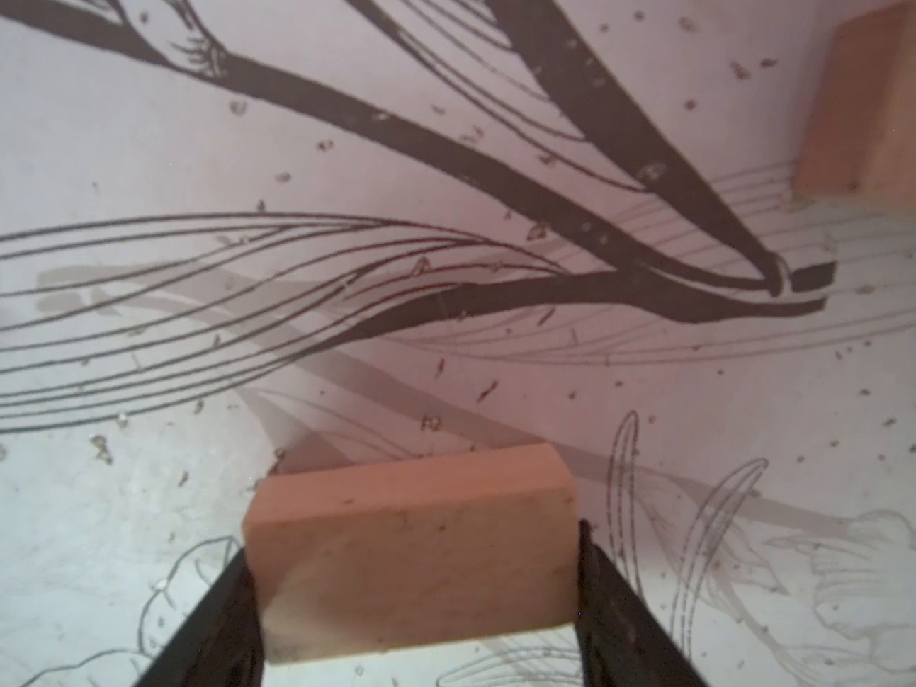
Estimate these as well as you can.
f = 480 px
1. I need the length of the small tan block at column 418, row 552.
58 mm
